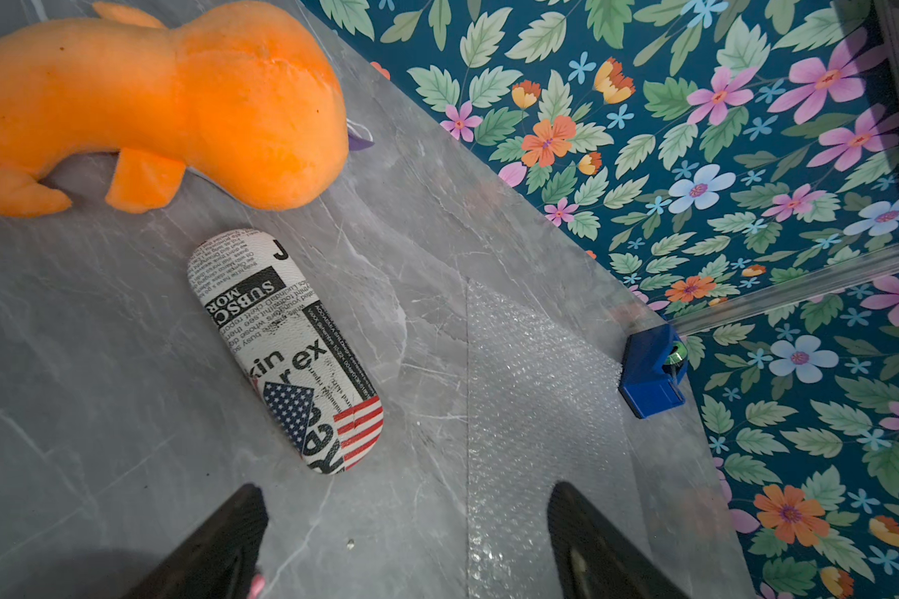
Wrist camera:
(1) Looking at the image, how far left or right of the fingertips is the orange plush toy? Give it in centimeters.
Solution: 11.0 cm to the left
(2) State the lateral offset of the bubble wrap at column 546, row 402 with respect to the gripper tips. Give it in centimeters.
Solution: 15.1 cm to the right
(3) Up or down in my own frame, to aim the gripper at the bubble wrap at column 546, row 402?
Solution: Down
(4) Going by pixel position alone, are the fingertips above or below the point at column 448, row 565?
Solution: Above
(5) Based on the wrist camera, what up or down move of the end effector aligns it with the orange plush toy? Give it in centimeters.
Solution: 10.0 cm up
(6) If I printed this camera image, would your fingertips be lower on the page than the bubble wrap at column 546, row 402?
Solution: Yes
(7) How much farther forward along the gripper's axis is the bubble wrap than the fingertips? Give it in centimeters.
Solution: About 24.0 cm
